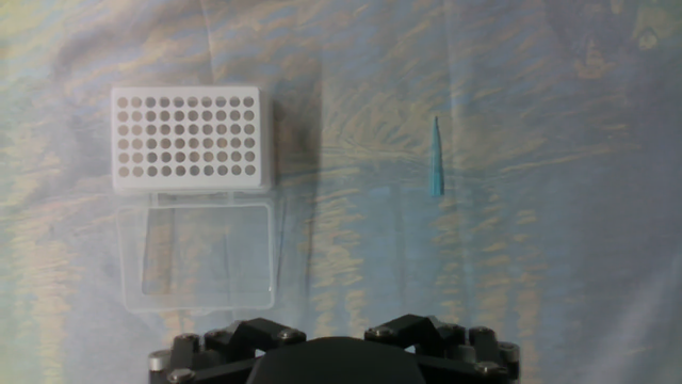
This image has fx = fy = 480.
Operator: How far away does pixel (103, 155) sit from the point where this was shot (centimeters)?
Robot: Estimated at 42.5cm.
Operator: camera to pixel (484, 147) distance pls
[centimeters]
Robot: Roughly 42.6cm.
Operator: Please report the distance between the lens and pixel (571, 145). [centimeters]
Robot: The camera is 42.6cm from pixel (571, 145).
Operator: Depth estimate for pixel (656, 115), please. [centimeters]
Robot: About 42.7cm from the camera.
Operator: Range to pixel (315, 113) (centimeters)?
Robot: 42.8cm.
Operator: Guess how far pixel (19, 234) is from the lens. [centimeters]
Robot: About 42.0cm.
Operator: How far is it from pixel (656, 115) over to pixel (103, 155) (centimeters)?
Robot: 48.9cm or so.
Operator: Tell me the distance between the camera and pixel (499, 244). [centimeters]
Robot: It's roughly 42.3cm from the lens.
